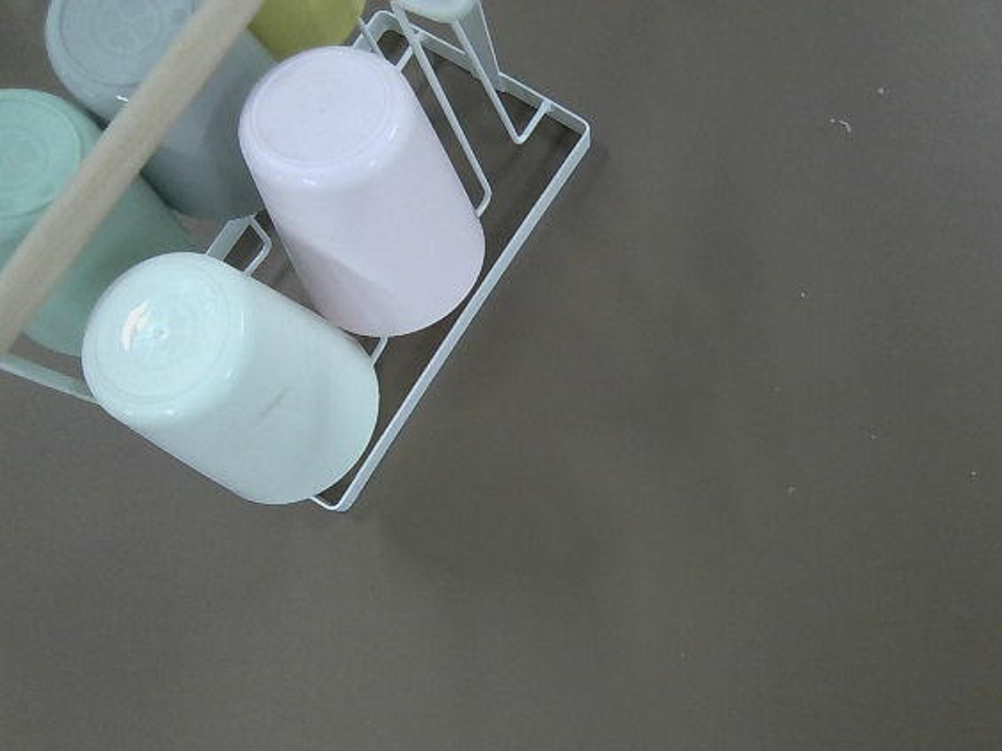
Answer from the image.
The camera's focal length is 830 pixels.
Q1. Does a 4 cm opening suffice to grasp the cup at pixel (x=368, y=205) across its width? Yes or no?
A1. no

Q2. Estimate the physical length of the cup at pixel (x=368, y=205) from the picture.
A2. 10.1 cm

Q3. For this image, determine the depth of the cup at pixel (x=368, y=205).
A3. 26.6 cm

